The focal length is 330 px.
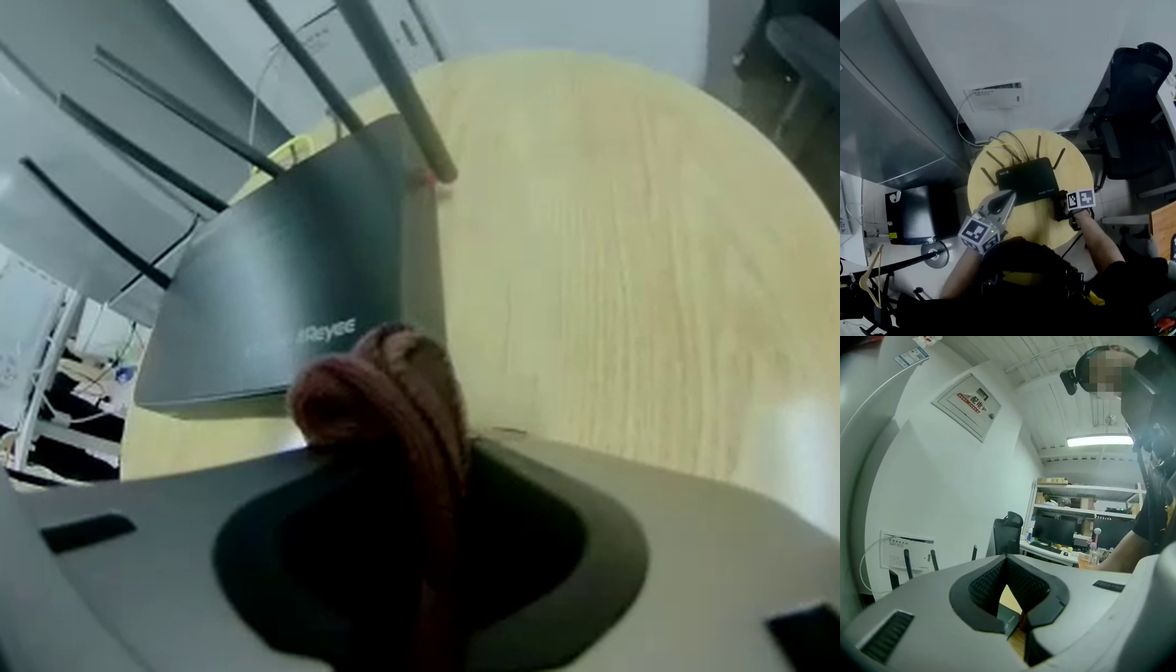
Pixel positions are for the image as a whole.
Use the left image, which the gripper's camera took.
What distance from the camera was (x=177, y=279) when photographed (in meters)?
0.255

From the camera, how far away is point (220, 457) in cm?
20.3

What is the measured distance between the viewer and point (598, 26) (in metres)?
0.352

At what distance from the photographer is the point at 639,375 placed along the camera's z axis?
0.365 feet

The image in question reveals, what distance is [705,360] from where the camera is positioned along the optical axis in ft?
0.326

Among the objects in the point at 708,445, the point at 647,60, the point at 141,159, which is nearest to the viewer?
the point at 708,445

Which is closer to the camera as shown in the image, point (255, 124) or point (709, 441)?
point (709, 441)

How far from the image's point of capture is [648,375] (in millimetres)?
109

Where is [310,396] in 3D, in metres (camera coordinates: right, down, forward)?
(-0.034, 0.019, 0.101)

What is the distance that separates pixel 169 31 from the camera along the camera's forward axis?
1.518 feet

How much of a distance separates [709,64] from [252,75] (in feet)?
3.035

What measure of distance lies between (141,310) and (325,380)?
102.0 centimetres

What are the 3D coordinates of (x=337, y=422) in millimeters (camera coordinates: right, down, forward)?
(-25, 27, 102)

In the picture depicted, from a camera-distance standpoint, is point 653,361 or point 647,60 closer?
point 653,361

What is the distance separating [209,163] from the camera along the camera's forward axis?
57.6 centimetres

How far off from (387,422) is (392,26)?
602 millimetres

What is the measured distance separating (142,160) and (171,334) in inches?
6.18
